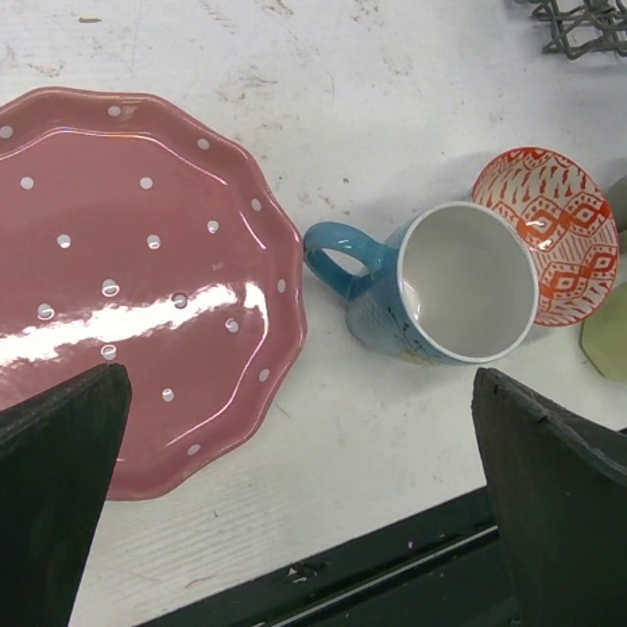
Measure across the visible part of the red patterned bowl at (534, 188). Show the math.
Real size ≈ 11.7 cm
Opposite edges: (513, 149), (595, 308)
Size in the image = √((595 - 513)² + (308 - 149)²) = 179 px
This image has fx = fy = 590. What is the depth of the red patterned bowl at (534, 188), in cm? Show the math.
Distance = focal length × real size / size in the image = 590 × 11.7 / 179 = 38.6 cm
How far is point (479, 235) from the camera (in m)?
0.32
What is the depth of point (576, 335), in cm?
43.9
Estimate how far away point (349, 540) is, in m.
0.36
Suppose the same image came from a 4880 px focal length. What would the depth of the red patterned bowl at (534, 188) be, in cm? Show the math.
Distance = focal length × real size / size in the image = 4880 × 11.7 / 179 = 319.0 cm
